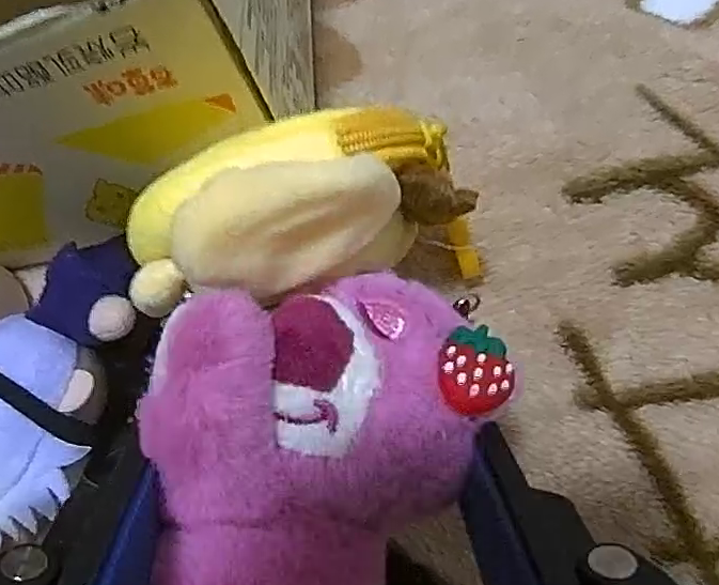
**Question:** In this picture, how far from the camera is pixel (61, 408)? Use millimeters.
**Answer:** 167 mm

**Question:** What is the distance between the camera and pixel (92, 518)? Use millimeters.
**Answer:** 84 mm

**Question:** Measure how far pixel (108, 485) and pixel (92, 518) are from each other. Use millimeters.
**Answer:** 8 mm

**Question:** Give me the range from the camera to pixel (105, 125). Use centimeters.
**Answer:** 17 cm

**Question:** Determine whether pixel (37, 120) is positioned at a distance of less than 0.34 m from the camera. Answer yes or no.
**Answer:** yes

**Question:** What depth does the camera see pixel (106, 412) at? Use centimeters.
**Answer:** 18 cm

